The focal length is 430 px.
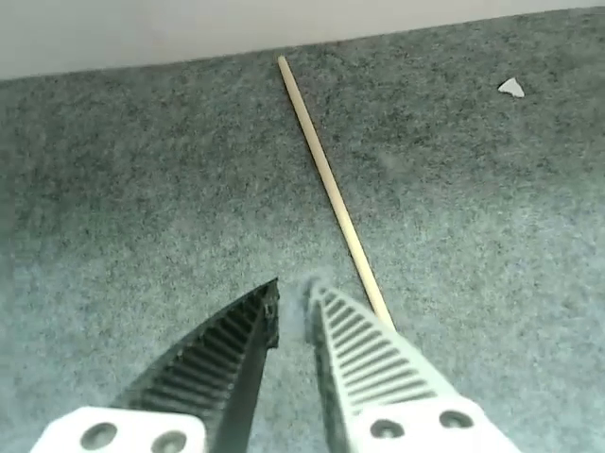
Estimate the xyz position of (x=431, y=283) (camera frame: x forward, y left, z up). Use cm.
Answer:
(13.5, -4.1, -1.8)

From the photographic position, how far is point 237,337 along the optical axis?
4.21 inches

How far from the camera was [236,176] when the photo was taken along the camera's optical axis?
150 millimetres

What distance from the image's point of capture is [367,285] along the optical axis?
0.445 feet

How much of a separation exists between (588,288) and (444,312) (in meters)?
0.043

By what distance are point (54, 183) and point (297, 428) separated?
4.76 inches

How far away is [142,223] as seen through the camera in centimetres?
15.0

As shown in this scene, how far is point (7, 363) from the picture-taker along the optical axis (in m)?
0.143

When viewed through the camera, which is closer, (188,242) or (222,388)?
(222,388)

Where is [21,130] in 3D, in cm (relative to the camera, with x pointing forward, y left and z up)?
(16.3, 10.7, 3.7)

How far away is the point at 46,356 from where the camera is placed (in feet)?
0.467

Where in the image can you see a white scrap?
[510,87]

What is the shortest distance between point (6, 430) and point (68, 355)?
0.102 ft

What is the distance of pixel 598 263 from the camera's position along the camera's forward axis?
0.428ft

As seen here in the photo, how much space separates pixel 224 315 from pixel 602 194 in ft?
0.400

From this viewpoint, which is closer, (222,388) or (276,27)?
(222,388)

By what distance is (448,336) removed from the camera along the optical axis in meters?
0.131

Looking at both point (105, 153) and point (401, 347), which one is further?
point (105, 153)
